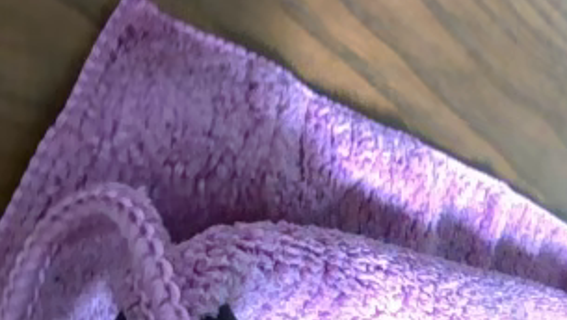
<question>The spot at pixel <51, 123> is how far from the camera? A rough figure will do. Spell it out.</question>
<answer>ten centimetres</answer>
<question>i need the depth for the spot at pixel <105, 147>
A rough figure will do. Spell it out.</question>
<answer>eleven centimetres</answer>
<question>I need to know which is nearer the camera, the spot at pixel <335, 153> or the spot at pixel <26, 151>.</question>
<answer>the spot at pixel <26, 151></answer>
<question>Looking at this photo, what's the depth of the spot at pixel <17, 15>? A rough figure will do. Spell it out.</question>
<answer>nine centimetres</answer>
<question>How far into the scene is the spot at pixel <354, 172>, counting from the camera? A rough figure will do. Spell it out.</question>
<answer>seventeen centimetres</answer>
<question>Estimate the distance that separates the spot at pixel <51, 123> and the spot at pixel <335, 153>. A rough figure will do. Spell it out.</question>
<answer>eight centimetres</answer>
